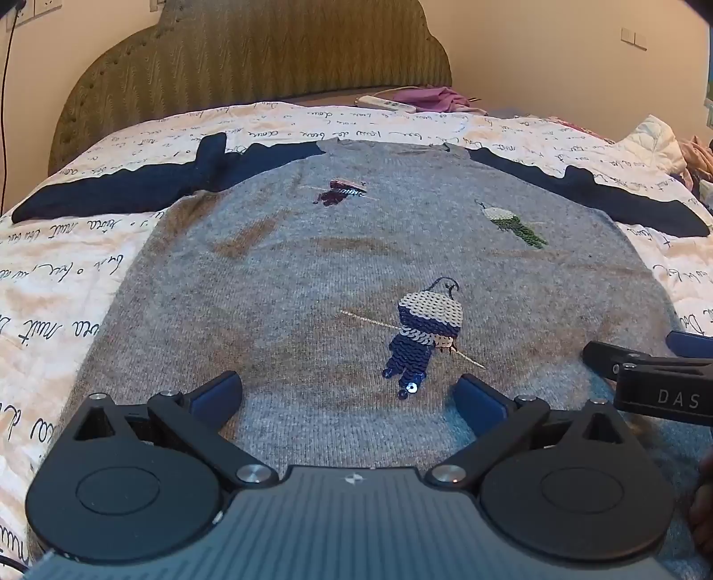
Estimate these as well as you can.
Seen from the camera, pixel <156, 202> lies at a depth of 26.5 centimeters.
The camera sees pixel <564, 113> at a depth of 142.9 centimeters.
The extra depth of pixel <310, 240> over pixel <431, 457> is 10.5 centimeters.
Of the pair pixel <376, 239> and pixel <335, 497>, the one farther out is pixel <376, 239>.
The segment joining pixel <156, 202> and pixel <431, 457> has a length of 30.2 centimeters.
